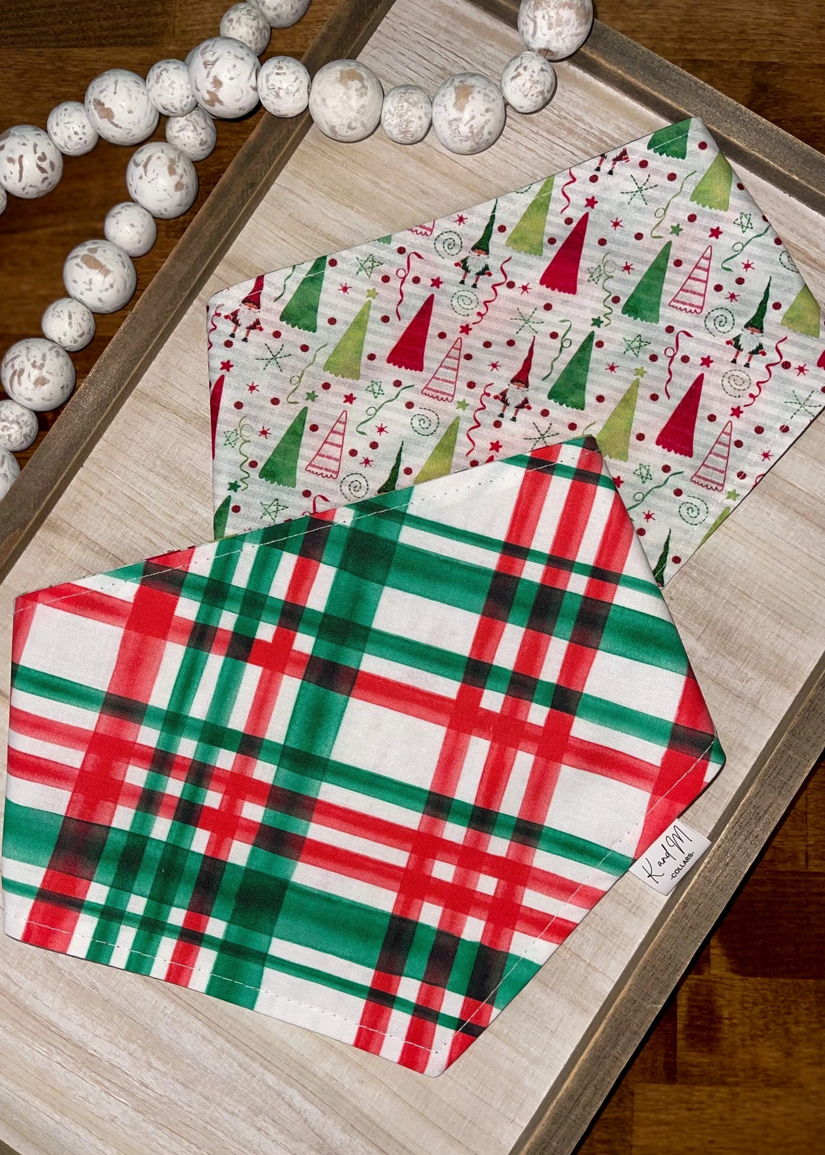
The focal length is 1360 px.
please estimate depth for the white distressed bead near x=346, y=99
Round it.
42 centimeters
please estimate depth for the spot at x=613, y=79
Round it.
43 centimeters
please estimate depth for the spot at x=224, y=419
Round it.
43 centimeters
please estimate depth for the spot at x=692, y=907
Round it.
41 centimeters
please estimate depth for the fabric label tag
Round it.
41 centimeters
